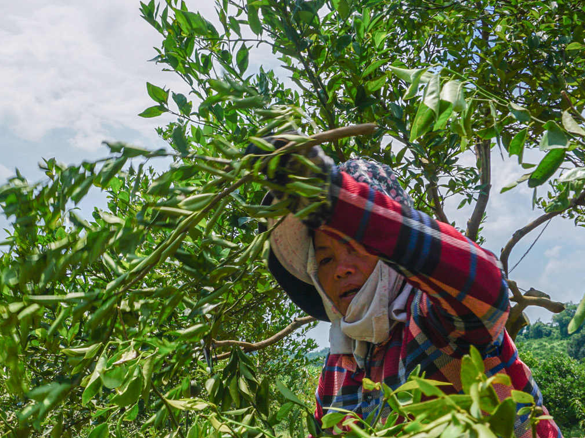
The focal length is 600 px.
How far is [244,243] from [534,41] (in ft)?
4.81

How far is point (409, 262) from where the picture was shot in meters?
1.24

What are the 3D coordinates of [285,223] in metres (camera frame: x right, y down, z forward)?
(-0.02, 0.01, 1.56)

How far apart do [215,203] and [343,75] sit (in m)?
0.81

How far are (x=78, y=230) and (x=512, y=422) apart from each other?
20.1 inches

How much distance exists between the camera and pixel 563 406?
254 inches

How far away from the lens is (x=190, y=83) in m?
1.54

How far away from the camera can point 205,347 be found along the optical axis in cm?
132

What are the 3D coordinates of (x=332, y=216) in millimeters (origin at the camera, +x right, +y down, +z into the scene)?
(74, -3, 1161)

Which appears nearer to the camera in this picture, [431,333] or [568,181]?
[568,181]

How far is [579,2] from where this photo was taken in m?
2.15

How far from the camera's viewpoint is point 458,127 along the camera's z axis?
2.91 ft

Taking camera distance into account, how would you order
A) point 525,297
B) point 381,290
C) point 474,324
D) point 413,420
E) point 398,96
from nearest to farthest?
point 413,420, point 474,324, point 381,290, point 398,96, point 525,297

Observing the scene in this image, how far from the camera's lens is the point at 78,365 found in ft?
2.45

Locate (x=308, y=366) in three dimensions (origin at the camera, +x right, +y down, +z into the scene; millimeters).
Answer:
(91, 927, 3732)

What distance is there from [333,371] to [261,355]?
1.31m

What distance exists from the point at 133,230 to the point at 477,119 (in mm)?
1819

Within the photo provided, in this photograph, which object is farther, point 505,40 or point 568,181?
point 505,40

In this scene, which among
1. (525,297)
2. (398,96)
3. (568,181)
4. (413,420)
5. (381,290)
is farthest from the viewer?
(525,297)

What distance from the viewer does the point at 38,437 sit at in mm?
2177

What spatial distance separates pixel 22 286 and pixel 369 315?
3.69ft

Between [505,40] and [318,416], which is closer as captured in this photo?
[318,416]

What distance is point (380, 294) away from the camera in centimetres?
165
